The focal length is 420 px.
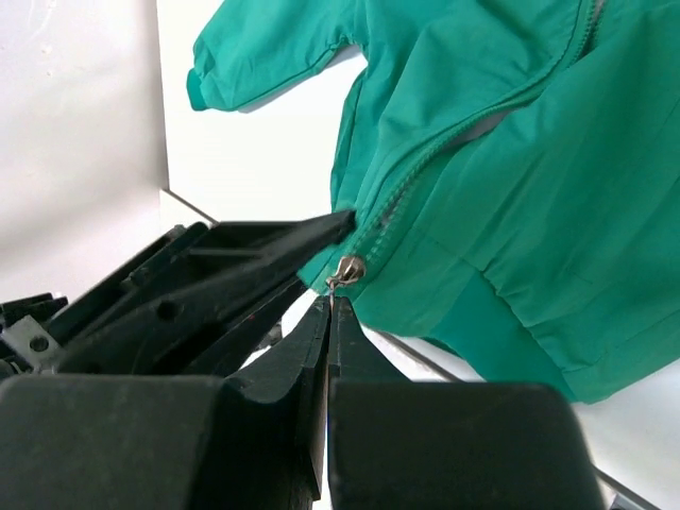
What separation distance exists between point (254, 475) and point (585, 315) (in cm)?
27.5

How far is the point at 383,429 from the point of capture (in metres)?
0.031

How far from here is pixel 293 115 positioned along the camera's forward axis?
47.8cm

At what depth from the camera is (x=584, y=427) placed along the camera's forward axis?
0.320 m

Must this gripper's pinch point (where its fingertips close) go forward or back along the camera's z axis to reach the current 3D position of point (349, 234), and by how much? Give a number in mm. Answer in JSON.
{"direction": "forward", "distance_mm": 32}

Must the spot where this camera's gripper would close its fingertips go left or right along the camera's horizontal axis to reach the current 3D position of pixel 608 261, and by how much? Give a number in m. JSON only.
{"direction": "right", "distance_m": 0.163}

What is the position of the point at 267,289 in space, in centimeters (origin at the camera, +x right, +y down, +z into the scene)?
(-3.3, 1.5, 17.0)

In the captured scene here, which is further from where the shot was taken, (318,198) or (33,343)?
(318,198)

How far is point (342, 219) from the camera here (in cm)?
17.5

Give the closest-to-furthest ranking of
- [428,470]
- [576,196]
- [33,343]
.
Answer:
[428,470] → [33,343] → [576,196]

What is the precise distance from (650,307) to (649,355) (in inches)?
1.28

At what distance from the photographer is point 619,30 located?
0.228m

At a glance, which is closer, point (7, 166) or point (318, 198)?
point (318, 198)

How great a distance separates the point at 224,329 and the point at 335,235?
0.059 metres

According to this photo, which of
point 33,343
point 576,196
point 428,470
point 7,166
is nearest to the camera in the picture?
point 428,470

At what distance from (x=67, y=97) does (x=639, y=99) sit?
74.0 cm

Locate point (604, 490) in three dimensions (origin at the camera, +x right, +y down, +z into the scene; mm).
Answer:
(196, 183, 317)

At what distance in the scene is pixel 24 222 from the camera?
0.663m

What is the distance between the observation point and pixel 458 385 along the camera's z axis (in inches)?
1.32

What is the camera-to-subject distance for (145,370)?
0.509 ft

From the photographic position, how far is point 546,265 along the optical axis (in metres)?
0.263

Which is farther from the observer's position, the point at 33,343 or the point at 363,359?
the point at 33,343

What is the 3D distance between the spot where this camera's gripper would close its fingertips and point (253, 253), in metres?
0.051

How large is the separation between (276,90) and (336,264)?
1.149 feet

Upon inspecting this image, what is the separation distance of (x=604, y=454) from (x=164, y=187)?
0.781 meters

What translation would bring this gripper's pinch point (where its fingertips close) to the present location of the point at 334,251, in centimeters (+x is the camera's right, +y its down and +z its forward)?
(-0.1, -1.9, 3.6)

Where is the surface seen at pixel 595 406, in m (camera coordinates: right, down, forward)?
(0.185, 0.116, 0.310)
